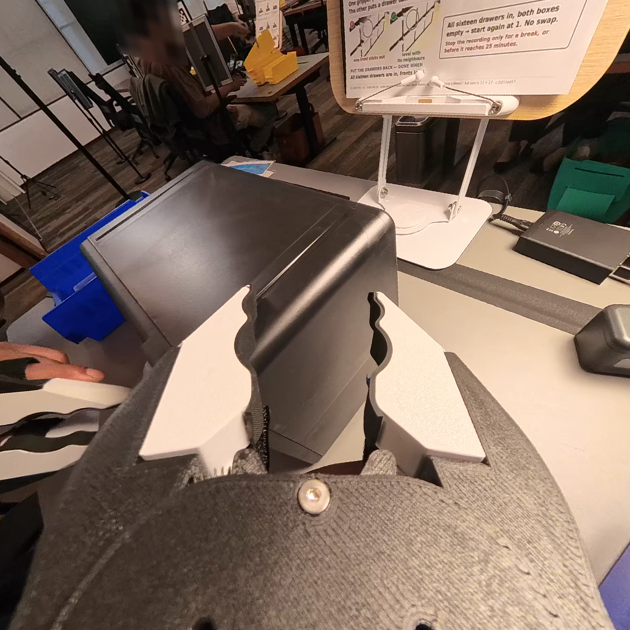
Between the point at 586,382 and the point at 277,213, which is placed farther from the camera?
the point at 586,382

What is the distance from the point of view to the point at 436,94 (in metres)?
0.335

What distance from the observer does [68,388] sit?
0.205 m

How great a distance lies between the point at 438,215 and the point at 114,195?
443.7cm

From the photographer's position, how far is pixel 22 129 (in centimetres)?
465.5

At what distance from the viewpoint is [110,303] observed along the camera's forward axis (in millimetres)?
485

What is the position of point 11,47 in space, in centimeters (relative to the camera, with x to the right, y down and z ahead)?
(-495.3, -436.4, 431.6)

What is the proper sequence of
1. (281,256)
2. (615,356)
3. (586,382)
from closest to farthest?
(281,256), (615,356), (586,382)

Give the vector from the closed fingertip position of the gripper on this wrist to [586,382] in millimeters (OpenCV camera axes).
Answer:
(274, 82, 112)

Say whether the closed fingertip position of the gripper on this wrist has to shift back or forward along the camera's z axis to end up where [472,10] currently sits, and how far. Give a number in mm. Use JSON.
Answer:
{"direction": "forward", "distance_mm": 118}

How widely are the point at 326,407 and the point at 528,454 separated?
17.3cm

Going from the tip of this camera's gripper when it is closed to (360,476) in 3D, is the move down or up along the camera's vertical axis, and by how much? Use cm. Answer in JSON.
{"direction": "down", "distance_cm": 4.8}

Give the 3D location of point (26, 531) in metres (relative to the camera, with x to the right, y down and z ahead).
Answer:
(-0.474, 0.355, 0.434)

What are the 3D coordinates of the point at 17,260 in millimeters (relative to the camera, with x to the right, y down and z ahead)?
(-2494, -455, 2214)

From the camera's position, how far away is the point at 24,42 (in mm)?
4387

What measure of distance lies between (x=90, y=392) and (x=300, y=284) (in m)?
0.198

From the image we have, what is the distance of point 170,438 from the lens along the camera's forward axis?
6.4 centimetres

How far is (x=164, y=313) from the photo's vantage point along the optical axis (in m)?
0.166

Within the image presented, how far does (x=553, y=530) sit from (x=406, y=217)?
0.471 meters

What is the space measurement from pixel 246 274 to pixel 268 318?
4.2 cm

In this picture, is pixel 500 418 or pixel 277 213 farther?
pixel 277 213

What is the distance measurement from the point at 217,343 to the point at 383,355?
6.1 cm

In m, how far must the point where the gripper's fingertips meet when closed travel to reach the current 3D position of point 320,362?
0.054

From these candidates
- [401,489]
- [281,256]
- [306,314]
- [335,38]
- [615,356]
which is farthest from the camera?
[335,38]

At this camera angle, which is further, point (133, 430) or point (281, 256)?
point (281, 256)

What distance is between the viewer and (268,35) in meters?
2.072

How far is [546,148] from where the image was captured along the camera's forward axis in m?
1.627
